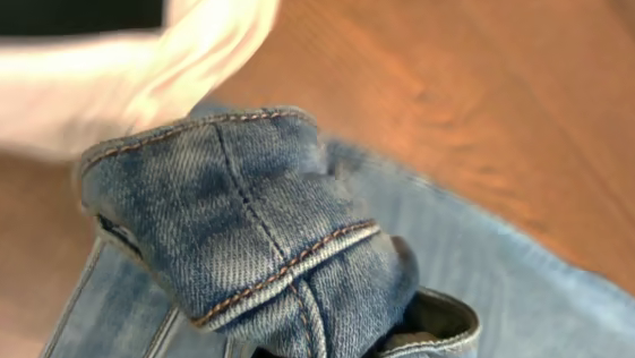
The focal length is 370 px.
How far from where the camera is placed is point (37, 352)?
0.644ft

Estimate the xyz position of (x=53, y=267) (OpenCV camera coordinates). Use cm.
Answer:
(-14.6, 4.9, 20.1)

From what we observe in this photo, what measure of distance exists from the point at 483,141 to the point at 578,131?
13.3 centimetres

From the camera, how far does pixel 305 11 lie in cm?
26.5

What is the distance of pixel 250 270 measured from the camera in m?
0.075

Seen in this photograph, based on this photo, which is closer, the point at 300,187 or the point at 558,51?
the point at 300,187

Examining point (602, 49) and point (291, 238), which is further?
point (602, 49)

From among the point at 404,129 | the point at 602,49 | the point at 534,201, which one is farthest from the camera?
the point at 602,49

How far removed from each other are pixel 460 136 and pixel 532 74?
0.371 feet

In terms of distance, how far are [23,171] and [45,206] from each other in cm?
2.2

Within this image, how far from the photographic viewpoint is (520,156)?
1.119 feet

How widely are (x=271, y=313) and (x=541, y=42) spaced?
400mm

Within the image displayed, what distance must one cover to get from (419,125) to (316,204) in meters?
0.232

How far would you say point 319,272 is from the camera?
0.258 feet

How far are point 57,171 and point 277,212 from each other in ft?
0.599

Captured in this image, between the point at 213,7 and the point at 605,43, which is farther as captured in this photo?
the point at 605,43

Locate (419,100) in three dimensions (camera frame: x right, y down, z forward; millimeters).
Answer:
(83, -64, 300)

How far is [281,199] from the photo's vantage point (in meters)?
0.085

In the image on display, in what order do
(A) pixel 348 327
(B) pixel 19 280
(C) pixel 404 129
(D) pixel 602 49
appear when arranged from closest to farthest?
1. (A) pixel 348 327
2. (B) pixel 19 280
3. (C) pixel 404 129
4. (D) pixel 602 49

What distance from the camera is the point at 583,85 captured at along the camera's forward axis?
38.1 centimetres

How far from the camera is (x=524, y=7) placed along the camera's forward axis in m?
0.352

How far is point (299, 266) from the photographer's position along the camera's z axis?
7.7 centimetres

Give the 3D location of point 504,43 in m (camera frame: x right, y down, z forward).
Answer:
(0.173, -0.125, 0.340)
